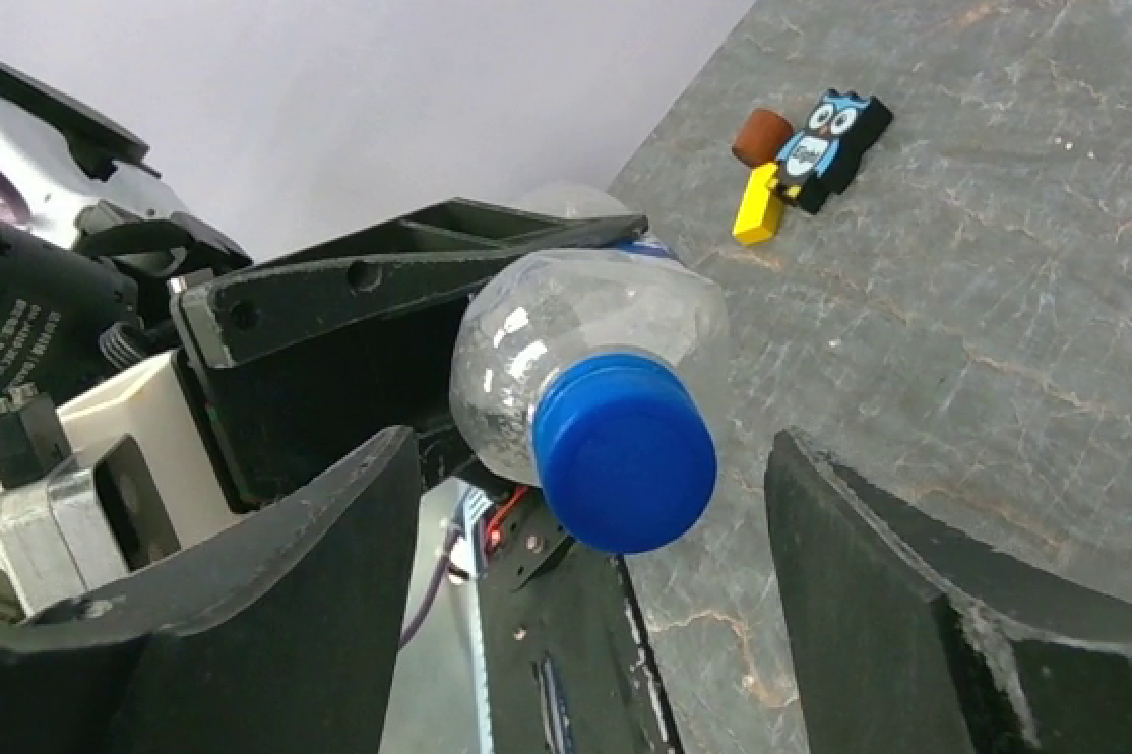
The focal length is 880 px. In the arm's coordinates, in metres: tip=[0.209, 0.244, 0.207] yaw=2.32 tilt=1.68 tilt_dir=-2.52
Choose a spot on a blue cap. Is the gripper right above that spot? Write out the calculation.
Blue cap: at (626, 460)
Going straight down, the gripper lands at: (591, 440)
Error right in the picture ≈ 0.005 m
Error up in the picture ≈ -0.006 m
Picture right, in the arm's axes = (cos(yaw), sin(yaw)) = (cos(2.32), sin(2.32)) = (-0.681, 0.732)
Picture up, in the arm's axes = (-sin(yaw), cos(yaw)) = (-0.732, -0.681)
Move = error right × picture right + error up × picture up = 0.005 × (-0.681, 0.732) + (-0.006) × (-0.732, -0.681) = (0.001, 0.008) m
Target = tip + move = (0.209, 0.244) + (0.001, 0.008) = (0.210, 0.252) m
Distance to move = √(0.001² + 0.008²) = 0.008 m
Lined up (within 0.02 m)? 0.008 < 0.02, so yes
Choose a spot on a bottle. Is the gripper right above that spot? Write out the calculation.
Bottle: at (572, 293)
Going straight down, the gripper lands at: (591, 440)
Error right in the picture ≈ -0.007 m
Error up in the picture ≈ 0.046 m
Picture right, in the arm's axes = (cos(yaw), sin(yaw)) = (cos(2.32), sin(2.32)) = (-0.681, 0.732)
Picture up, in the arm's axes = (-sin(yaw), cos(yaw)) = (-0.732, -0.681)
Move = error right × picture right + error up × picture up = -0.007 × (-0.681, 0.732) + 0.046 × (-0.732, -0.681) = (-0.029, -0.036) m
Target = tip + move = (0.209, 0.244) + (-0.029, -0.036) = (0.180, 0.208) m
Distance to move = √((-0.029)² + (-0.036)²) = 0.046 m
Lined up (within 0.02 m)? 0.046 ≥ 0.02, so no
